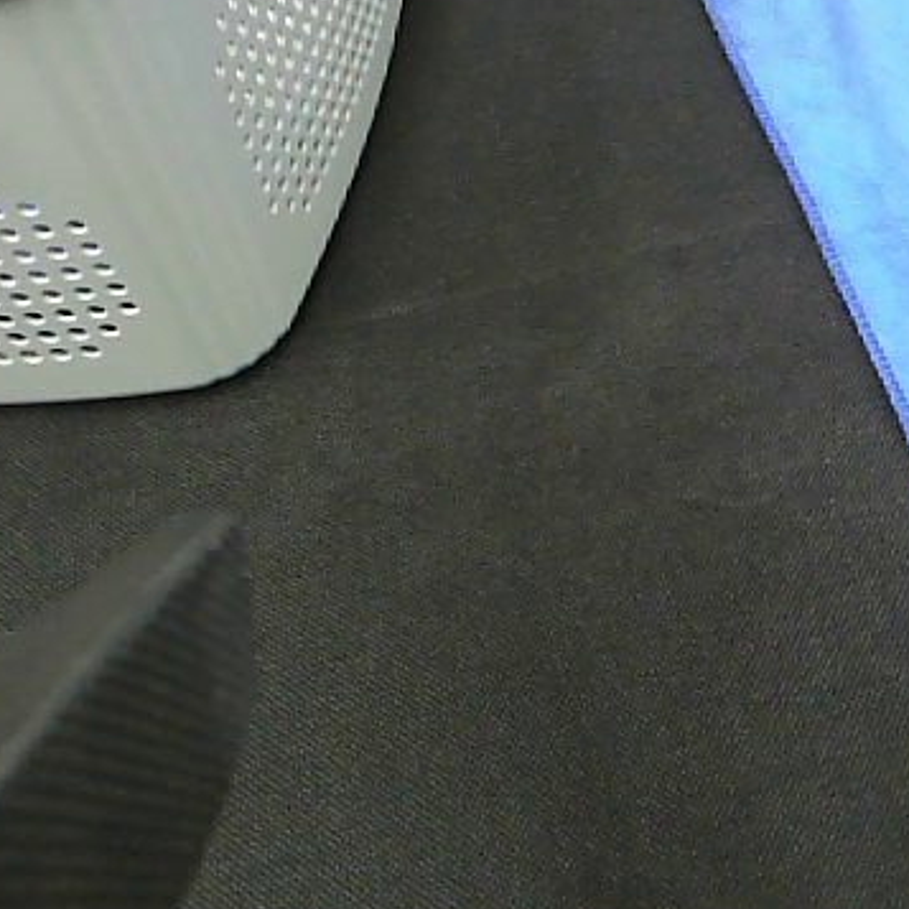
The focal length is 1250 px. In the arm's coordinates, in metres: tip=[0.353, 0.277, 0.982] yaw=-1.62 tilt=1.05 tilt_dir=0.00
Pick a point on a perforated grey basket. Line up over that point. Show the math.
Perforated grey basket: pixel (133, 98)
Going straight down, the gripper lands: below the image
Offset right in the image: about -0.132 m
Offset up in the image: about 0.193 m
Image right, in the arm's axes = (cos(yaw), sin(yaw)) = (cos(-1.62), sin(-1.62)) = (-0.049, -0.999)
Image up, in the arm's axes = (-sin(yaw), cos(yaw)) = (0.999, -0.049)
Move = offset right * image right + offset up * image up = -0.132 * (-0.049, -0.999) + 0.193 * (0.999, -0.049) = (0.199, 0.122) m
Target = tip + move = (0.353, 0.277) + (0.199, 0.122) = (0.552, 0.399) m
Distance to move = sqrt(0.199^2 + 0.122^2) = 0.233 m
Lined up before moving (within 0.02 m)? 0.233 >= 0.02, so no
